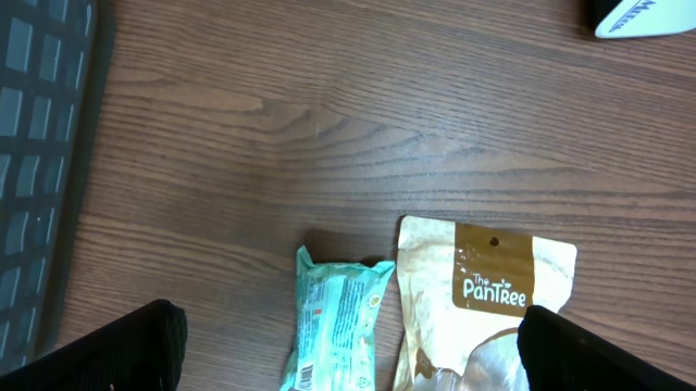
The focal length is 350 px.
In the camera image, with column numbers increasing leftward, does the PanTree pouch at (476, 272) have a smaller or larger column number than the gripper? smaller
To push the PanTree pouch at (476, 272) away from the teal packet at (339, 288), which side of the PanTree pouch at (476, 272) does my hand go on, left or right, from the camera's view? left
